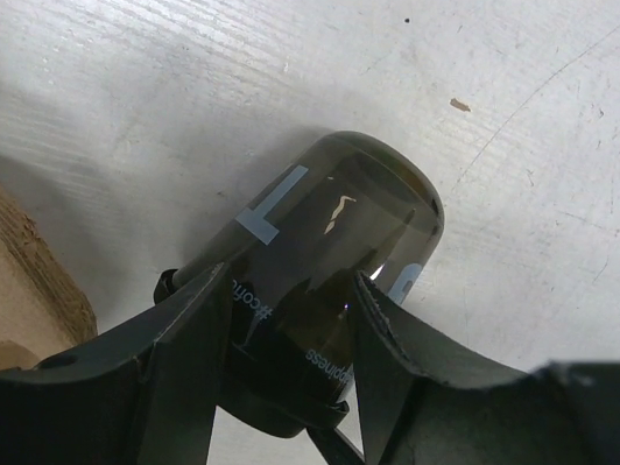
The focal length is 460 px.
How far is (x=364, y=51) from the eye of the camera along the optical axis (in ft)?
0.664

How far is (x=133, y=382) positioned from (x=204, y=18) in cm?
15.6

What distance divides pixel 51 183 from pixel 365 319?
14.7 centimetres

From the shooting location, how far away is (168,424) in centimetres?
8.5

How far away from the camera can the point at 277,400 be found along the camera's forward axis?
0.488ft

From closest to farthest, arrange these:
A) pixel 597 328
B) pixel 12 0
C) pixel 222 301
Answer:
pixel 222 301, pixel 12 0, pixel 597 328

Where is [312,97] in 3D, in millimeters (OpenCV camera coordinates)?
(1, -60, 203)

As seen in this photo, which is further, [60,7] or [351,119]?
[351,119]

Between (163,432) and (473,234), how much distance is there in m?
0.211

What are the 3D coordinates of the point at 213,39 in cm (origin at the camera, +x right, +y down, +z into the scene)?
(-3.9, -7.8, 18.3)

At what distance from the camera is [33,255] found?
13.9 cm

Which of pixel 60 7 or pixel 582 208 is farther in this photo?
pixel 582 208

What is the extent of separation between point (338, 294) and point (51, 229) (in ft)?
0.410

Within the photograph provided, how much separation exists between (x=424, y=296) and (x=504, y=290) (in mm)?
54

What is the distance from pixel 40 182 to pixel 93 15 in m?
0.069

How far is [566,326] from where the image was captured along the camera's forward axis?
0.302 meters

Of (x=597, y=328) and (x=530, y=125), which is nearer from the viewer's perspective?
(x=530, y=125)

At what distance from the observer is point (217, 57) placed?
0.609 feet

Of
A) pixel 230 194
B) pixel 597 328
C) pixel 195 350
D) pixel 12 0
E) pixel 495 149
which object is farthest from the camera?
pixel 597 328

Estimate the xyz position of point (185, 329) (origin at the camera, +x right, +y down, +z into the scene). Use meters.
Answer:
(-0.026, 0.020, 0.096)

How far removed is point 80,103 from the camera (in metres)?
0.177

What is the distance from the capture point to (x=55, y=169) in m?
0.183

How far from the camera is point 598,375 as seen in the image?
1.31 inches
